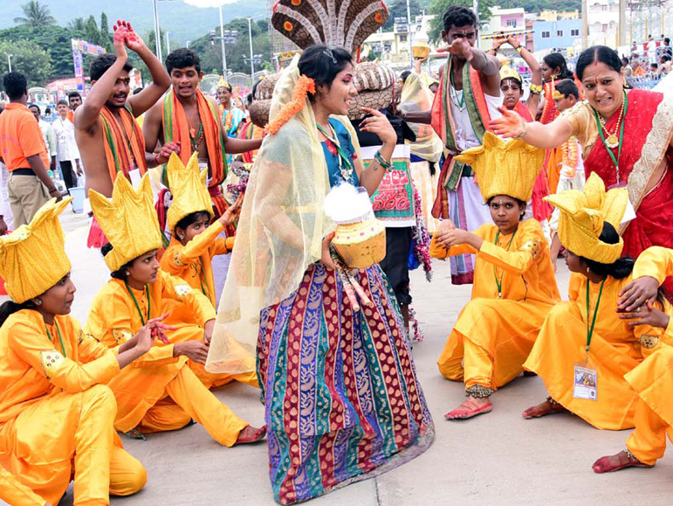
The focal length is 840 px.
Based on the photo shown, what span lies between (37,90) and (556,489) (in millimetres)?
53974

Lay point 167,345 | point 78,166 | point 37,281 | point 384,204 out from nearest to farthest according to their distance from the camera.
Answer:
point 37,281
point 167,345
point 384,204
point 78,166

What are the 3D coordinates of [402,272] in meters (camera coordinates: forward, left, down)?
(5.26, -0.42, 0.12)

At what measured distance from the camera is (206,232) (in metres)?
4.77

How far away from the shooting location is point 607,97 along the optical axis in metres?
4.21

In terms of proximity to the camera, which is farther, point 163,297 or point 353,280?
point 163,297

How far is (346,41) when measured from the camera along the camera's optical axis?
483cm

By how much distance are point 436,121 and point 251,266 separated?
2.34 metres

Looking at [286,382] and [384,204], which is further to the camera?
[384,204]

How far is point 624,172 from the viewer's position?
13.9 ft

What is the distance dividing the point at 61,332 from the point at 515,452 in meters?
2.06

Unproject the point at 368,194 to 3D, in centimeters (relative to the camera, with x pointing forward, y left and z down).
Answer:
(389, -15, -27)

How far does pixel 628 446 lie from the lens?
3455 mm

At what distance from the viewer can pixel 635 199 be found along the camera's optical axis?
13.8 feet

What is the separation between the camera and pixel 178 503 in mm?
3536

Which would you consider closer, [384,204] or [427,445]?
[427,445]

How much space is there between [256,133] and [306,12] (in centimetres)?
227

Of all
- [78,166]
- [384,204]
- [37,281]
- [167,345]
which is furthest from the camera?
[78,166]

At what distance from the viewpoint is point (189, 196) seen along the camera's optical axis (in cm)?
481

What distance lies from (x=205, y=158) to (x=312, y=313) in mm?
2381

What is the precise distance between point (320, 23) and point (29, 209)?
168 inches

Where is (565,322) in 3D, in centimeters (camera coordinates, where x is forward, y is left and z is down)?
(400, -109, 33)

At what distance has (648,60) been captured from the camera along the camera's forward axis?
26644mm
